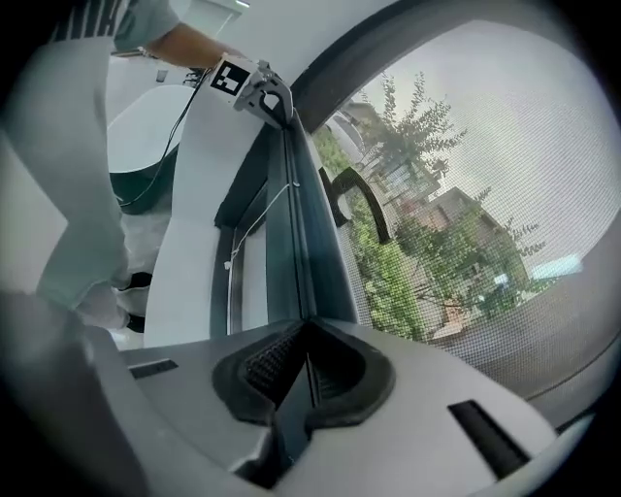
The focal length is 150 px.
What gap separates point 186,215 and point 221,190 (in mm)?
272

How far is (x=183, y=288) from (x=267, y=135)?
2.374ft

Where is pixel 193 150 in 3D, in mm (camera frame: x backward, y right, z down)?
(-379, -400, -335)

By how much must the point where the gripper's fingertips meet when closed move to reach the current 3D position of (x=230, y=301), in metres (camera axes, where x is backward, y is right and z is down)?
(-0.511, -0.357, 0.202)

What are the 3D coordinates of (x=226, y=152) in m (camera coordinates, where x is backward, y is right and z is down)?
(-0.426, -0.287, -0.331)

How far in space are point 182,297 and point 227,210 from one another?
46.5cm

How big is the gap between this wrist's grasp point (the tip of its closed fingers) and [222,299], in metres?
0.669

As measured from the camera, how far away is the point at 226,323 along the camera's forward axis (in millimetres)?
568

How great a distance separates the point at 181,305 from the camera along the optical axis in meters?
0.511

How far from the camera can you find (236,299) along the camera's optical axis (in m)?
0.633

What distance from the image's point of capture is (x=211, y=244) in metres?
0.715

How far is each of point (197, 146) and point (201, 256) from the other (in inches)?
20.38

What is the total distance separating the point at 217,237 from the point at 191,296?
1.130ft

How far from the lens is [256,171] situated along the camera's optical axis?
1.697 feet

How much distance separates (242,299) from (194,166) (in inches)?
23.78

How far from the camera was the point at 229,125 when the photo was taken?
0.349 m

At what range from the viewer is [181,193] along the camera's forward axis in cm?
51.1

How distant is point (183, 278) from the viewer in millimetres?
564

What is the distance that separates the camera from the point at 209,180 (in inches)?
19.65

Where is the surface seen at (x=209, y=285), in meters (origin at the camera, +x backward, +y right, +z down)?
(-0.623, -0.482, 0.189)
